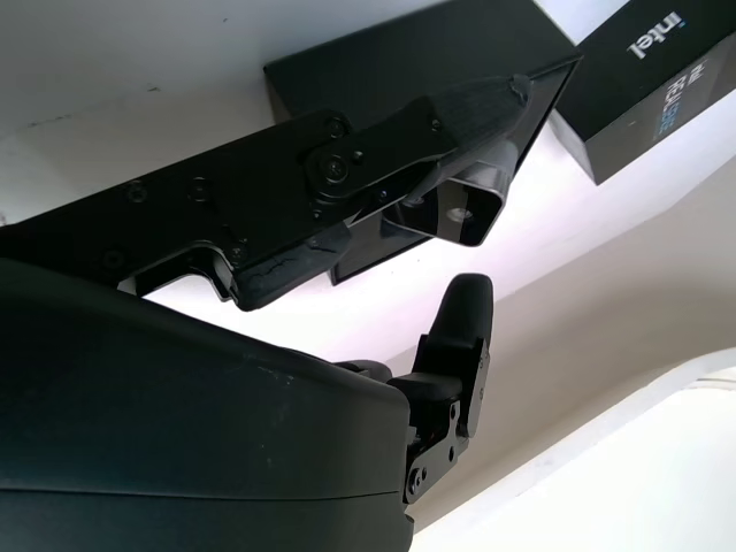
Q: How far does the spot at pixel <607, 439> sit from the lid seen at <654, 87> in mm? Tell me briefly.
A: Somewhere around 971 mm.
Q: quick q: the lid seen at <654, 87> farther from cam than the spot at pixel <526, 176>? Yes or no?
A: No
Q: At what distance from the camera does the spot at pixel <220, 202> appear in mm? Tell me briefly.
A: About 78 mm from the camera.
Q: between the spot at pixel <257, 196> and the spot at pixel <528, 511> which is further from camera
Tell me briefly.
A: I'd go with the spot at pixel <528, 511>.
Q: From where this photo was taken, how far away is the spot at pixel <306, 108> in mm? Tell me briefly.
A: The spot at pixel <306, 108> sits about 126 mm away.
Q: From this vantage point, how far off is the spot at pixel <193, 101> in mm? Tell me briefly.
A: The spot at pixel <193, 101> sits about 132 mm away.
